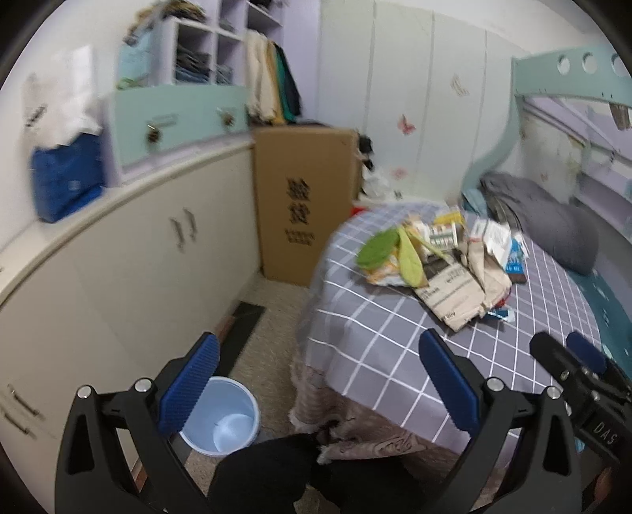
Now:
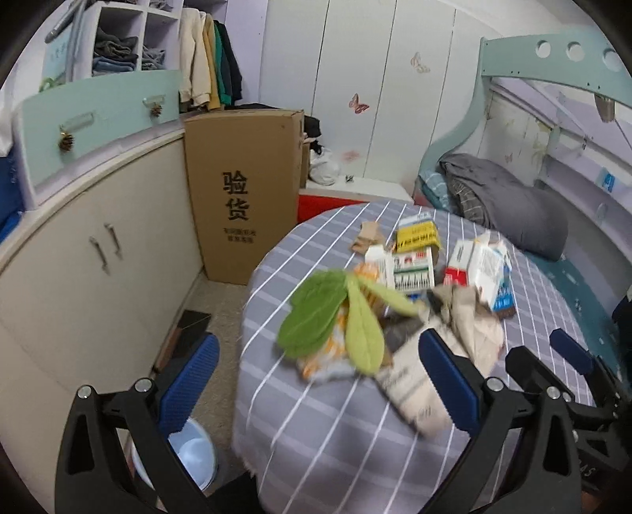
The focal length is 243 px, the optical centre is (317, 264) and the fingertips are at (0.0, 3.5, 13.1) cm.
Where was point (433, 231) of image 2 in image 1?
[460, 216]
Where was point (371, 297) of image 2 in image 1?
[414, 242]
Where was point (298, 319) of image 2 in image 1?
[367, 248]
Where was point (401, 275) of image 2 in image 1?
[434, 239]
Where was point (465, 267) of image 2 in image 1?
[480, 236]
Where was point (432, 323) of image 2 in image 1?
[455, 266]
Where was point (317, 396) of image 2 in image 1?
[378, 302]
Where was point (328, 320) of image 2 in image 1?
[387, 249]
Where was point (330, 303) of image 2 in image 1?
[389, 241]
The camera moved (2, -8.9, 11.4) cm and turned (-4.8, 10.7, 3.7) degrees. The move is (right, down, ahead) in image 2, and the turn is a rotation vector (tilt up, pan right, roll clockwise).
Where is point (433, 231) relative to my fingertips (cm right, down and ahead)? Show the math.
Match in image 1: (460, 216)
Lens distortion: too large to triangulate
Depth: about 29.9 cm
Right of the camera: about 15.6 cm
Down from the camera: about -4.4 cm
Offset = (right, down, depth) - fingertips = (15.6, -4.4, 29.9) - (0.0, 3.5, 13.1) = (15.6, -7.9, 16.8) cm
Between the fingers? no
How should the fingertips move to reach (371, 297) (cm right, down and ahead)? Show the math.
Match in image 1: (414, 242)
Lens distortion: small
Corrected for the turn = (414, 242) rotated by (4.8, -10.7, -3.7) degrees = (363, 218)
Disparity in y = 218 - 297 = -79 px
Pixels from centre = 218 - 264 = -46 px
Depth = (focal length * move down - pixels from centre * move ahead) / disparity = (243 * (-8.9) - (-46) * 11.4) / (-79) = (-2162.7 - (-524.4)) / (-79) = -1638.3 / (-79) = 20.7 cm
Right of the camera: about 4.7 cm
Down from the camera: about 3.0 cm
Offset = (right, down, depth) - fingertips = (4.7, 3.0, 20.7) - (0.0, 3.5, 13.1) = (4.7, -0.5, 7.6) cm
Between the fingers? no
